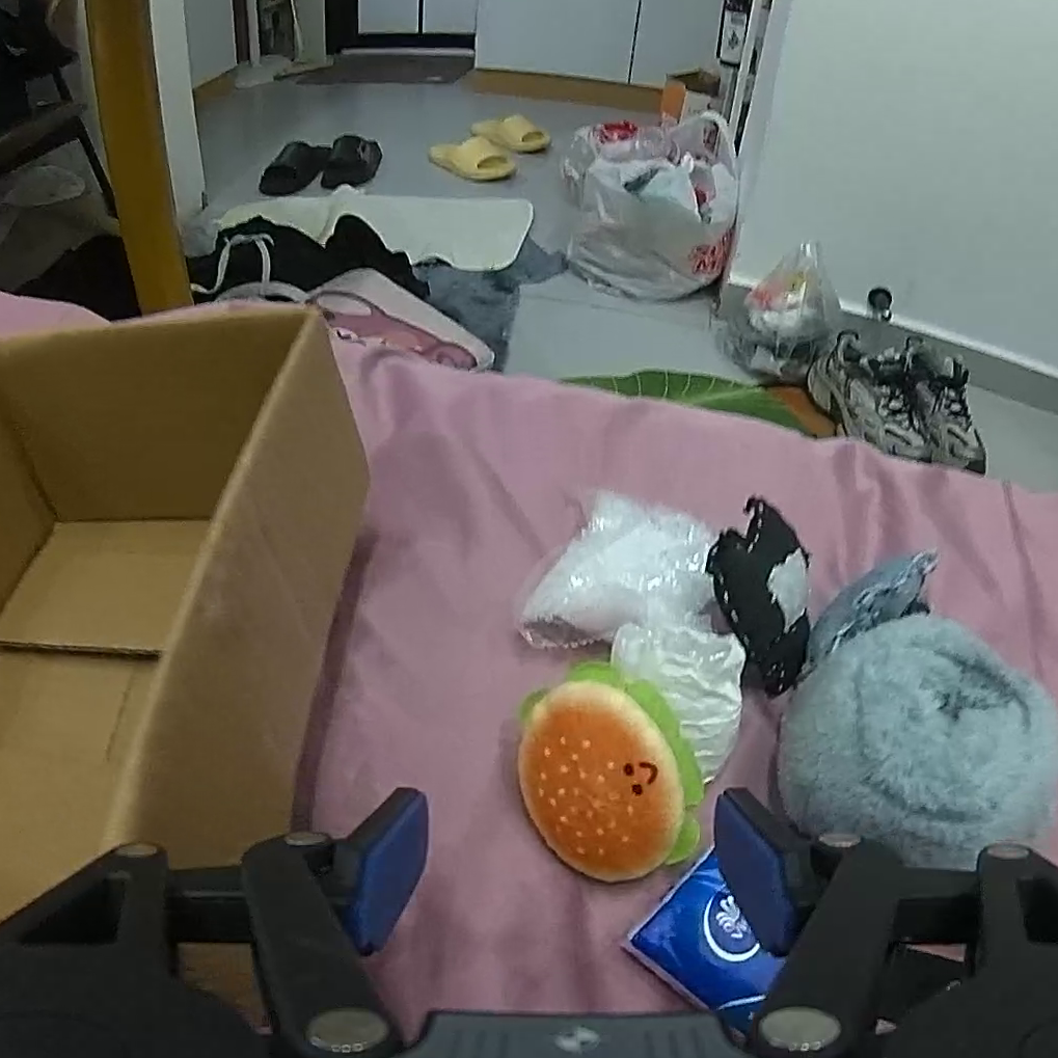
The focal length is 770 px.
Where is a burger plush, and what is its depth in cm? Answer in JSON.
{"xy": [606, 780], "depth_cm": 20.3}
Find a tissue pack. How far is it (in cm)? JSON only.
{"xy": [715, 941], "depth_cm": 19.0}
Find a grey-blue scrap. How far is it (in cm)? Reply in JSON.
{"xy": [882, 592], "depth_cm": 22.9}
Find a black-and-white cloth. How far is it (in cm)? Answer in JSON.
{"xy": [762, 587], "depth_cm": 24.2}
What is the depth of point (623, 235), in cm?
113.0
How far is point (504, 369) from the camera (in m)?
1.087
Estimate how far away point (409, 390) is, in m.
0.326
